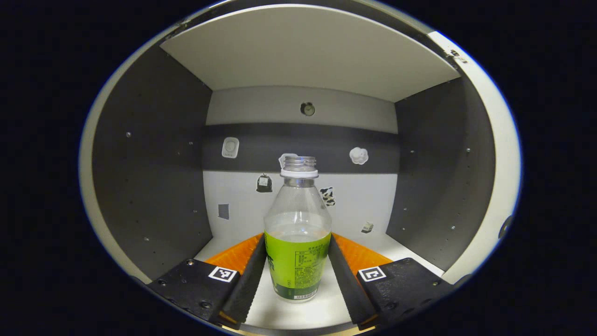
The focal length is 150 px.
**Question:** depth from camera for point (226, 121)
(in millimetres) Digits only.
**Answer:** 284

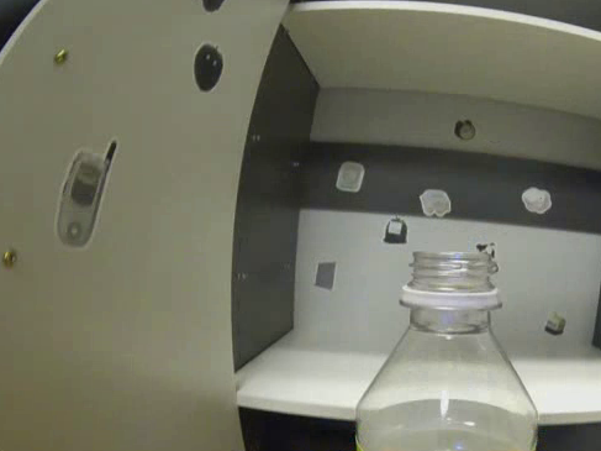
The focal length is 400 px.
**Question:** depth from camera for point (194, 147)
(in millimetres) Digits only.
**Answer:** 271

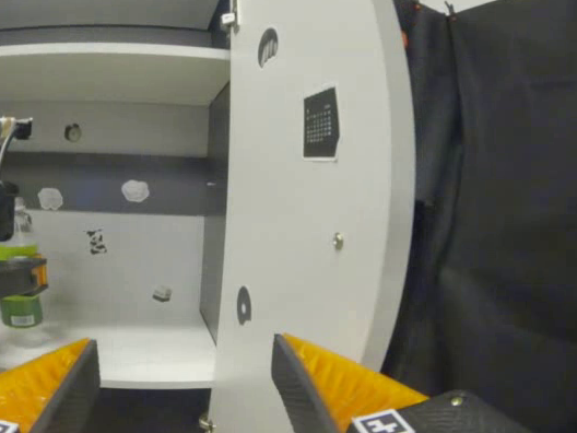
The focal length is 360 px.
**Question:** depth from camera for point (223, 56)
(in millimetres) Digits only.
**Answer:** 380

